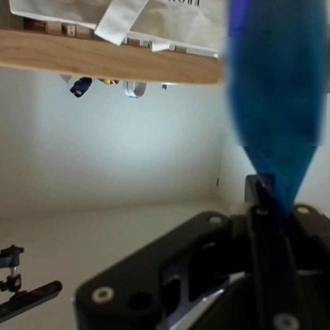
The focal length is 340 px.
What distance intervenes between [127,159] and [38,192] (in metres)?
1.007

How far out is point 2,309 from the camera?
68.9cm

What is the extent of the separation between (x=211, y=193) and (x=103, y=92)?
2.108 metres

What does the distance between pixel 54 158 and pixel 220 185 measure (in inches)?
92.58

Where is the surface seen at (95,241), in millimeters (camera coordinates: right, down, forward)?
(-715, 795, 3605)

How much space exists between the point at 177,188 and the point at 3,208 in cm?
202.4

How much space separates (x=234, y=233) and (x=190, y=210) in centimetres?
440.5

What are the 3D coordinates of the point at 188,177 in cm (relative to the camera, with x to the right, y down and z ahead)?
(32.8, 17.3, 457.7)

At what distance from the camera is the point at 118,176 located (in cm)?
410.2

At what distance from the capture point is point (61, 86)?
3475 mm

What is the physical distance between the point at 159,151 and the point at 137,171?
0.373 m

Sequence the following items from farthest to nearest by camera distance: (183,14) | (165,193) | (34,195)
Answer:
(165,193), (34,195), (183,14)

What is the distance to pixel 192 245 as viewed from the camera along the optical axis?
106mm

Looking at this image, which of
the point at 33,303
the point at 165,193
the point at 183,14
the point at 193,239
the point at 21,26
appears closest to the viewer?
the point at 193,239

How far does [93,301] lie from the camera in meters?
0.086

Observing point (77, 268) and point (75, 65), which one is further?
point (77, 268)

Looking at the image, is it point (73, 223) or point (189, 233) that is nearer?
point (189, 233)

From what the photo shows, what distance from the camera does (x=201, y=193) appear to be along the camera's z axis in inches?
187.17

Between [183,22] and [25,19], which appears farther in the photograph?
[25,19]

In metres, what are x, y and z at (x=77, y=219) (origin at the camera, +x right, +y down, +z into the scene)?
(-0.965, 0.615, 3.911)

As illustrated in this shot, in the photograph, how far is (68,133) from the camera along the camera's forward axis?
3.655m

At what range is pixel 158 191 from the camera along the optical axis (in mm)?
4436

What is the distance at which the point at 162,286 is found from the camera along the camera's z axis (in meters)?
0.095
